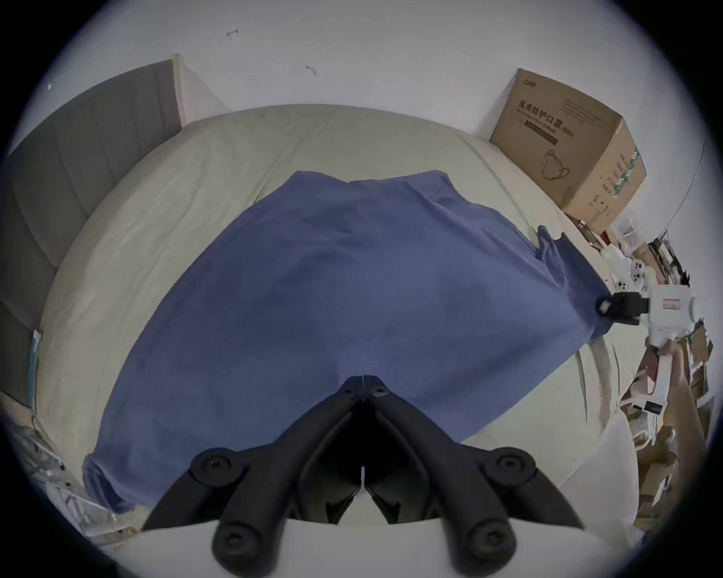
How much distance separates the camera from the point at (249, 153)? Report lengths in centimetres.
33 centimetres.
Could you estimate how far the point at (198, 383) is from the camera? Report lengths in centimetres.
13 centimetres.
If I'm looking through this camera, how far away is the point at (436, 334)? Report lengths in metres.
0.18 metres.
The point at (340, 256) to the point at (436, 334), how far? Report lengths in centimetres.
12 centimetres.
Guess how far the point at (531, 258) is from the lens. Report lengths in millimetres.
270 millimetres.
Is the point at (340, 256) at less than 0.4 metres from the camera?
Yep.
